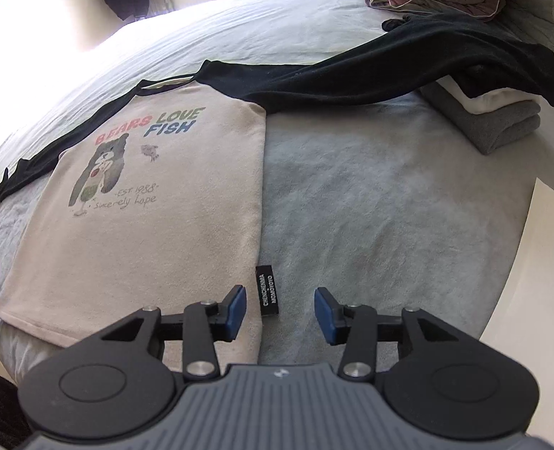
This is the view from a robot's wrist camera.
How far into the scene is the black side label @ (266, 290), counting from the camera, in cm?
18.2 centimetres
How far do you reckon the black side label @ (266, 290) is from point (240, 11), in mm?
962 millimetres
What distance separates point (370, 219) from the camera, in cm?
20.2 centimetres
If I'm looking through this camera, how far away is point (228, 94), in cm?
34.4 centimetres
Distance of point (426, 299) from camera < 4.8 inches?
No
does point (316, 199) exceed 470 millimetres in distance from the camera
No
